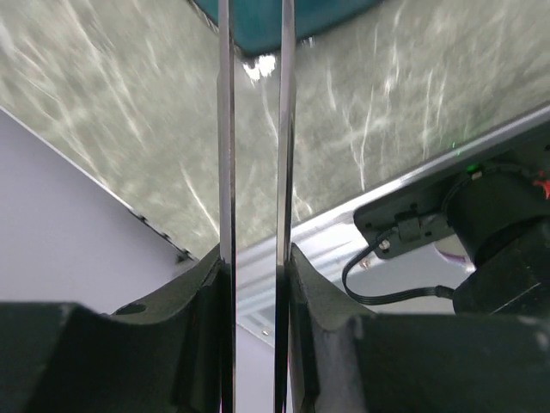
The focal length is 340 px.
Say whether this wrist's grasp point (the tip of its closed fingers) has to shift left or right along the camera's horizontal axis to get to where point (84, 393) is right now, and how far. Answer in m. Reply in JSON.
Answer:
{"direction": "left", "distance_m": 0.016}

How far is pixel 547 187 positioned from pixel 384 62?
0.176m

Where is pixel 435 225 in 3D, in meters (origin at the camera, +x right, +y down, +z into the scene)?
(0.142, 0.015, 0.294)

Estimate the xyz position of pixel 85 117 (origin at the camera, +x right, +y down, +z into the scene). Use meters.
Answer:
(-0.133, -0.064, 0.235)

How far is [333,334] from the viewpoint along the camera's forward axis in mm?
42

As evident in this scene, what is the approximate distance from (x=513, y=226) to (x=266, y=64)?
0.190 meters

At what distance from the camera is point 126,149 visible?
0.829 feet

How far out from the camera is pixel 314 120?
0.782 ft

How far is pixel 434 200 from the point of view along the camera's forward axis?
0.276 m

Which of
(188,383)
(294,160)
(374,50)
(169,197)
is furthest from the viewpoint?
(169,197)

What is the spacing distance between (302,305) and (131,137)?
21.5 centimetres

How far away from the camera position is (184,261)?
0.364 metres

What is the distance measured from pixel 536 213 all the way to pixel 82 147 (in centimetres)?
31.9

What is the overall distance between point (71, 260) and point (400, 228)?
0.274 m

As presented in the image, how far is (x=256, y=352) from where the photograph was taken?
427 mm

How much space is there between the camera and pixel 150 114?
23.4 centimetres

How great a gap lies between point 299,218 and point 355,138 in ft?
0.294

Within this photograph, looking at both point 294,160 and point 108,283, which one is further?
point 108,283

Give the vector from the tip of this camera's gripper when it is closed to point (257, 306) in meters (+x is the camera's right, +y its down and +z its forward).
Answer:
(-0.013, 0.094, 0.236)

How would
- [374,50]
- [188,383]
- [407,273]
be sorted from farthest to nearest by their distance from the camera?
[407,273] > [374,50] > [188,383]

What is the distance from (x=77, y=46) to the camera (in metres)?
0.204

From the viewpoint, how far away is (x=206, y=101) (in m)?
0.228

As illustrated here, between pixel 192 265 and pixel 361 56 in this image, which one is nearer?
pixel 361 56

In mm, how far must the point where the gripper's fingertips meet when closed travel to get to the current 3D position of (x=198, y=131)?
129

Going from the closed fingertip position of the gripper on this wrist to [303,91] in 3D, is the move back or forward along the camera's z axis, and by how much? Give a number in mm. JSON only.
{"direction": "forward", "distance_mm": 75}

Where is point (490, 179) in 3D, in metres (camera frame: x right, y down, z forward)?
(0.160, -0.022, 0.246)

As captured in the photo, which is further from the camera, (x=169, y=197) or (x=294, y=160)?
(x=169, y=197)
